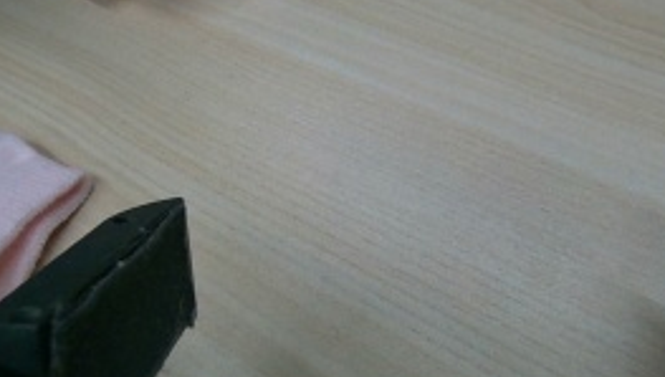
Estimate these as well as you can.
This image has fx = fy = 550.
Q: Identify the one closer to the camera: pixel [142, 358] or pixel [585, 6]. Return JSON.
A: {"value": "pixel [142, 358]"}
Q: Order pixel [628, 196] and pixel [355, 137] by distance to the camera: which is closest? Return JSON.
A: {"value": "pixel [628, 196]"}
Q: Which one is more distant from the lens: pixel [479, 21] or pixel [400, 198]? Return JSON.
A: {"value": "pixel [479, 21]"}
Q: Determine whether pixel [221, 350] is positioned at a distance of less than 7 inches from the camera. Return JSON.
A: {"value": true}
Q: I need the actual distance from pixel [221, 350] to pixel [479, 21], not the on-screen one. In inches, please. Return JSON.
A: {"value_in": 4.3}
